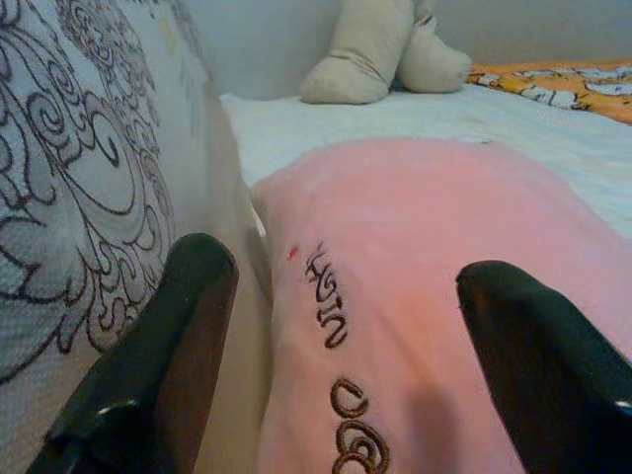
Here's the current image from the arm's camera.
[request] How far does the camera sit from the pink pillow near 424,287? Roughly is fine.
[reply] 16 cm
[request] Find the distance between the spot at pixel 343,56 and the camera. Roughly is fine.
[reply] 102 cm
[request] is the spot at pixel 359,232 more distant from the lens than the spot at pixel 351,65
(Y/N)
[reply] N
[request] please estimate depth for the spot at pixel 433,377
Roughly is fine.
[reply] 14 cm
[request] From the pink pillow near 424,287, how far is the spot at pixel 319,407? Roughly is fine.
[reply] 6 cm
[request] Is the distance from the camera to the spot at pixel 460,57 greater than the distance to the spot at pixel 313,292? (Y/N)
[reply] Y
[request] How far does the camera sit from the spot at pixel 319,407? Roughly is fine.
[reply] 14 cm
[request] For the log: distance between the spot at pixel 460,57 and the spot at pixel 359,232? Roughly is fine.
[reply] 105 cm
